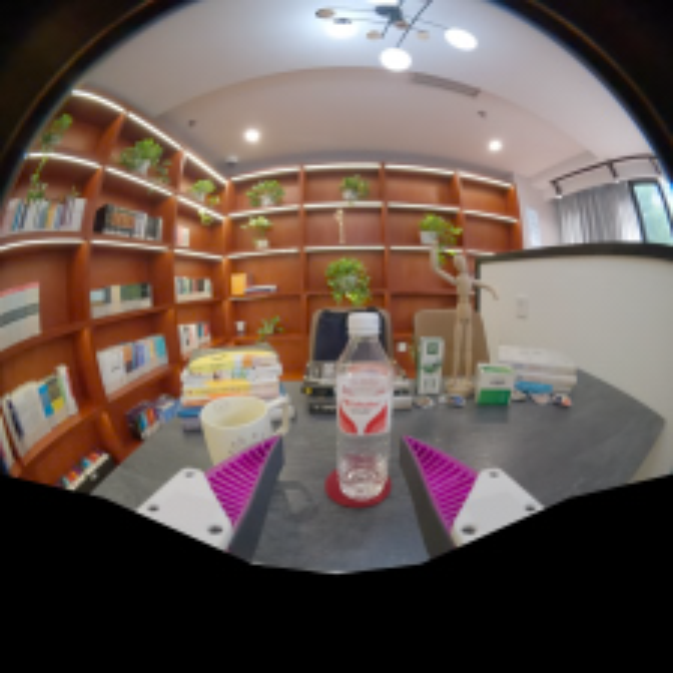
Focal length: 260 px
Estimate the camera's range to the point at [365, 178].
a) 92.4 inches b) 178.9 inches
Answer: a)
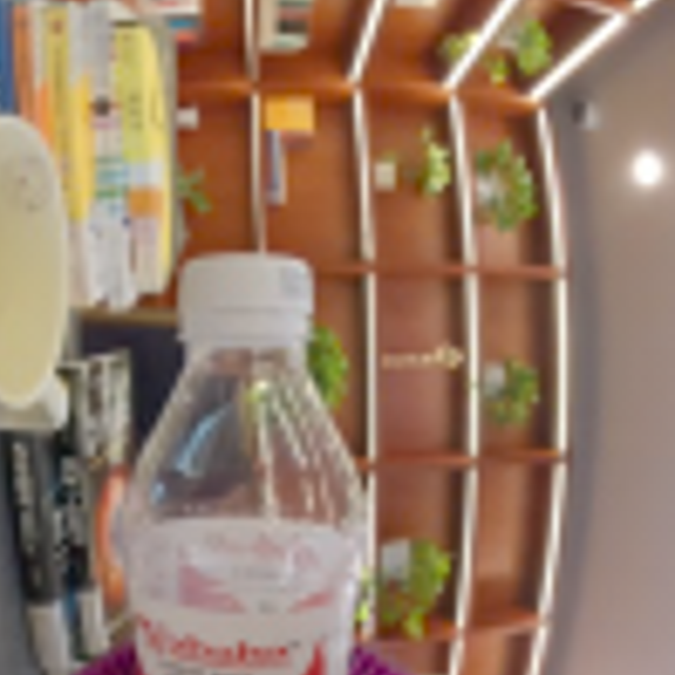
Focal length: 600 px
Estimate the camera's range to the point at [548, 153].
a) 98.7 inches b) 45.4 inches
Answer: a)
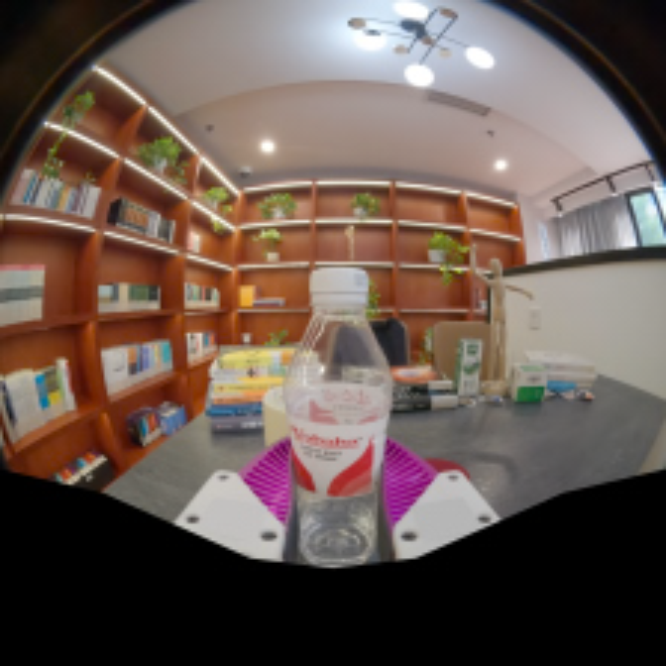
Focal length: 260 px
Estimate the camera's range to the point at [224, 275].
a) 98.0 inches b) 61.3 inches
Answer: a)
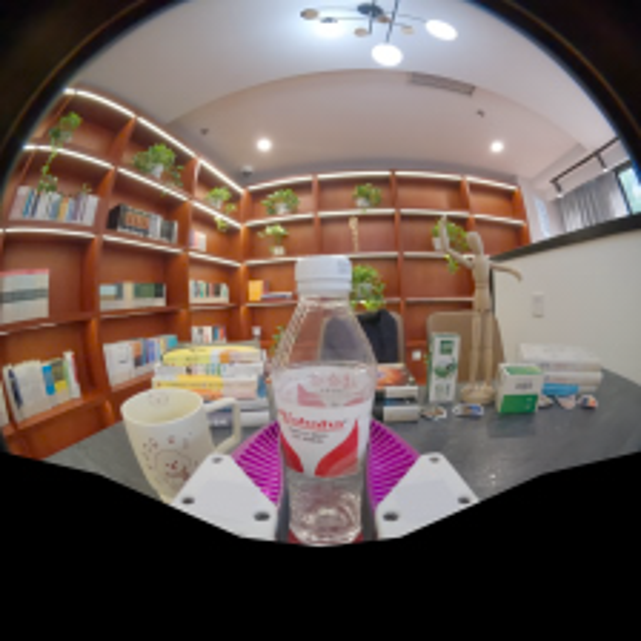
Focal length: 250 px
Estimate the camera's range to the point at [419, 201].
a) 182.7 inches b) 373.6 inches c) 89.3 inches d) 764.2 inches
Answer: c)
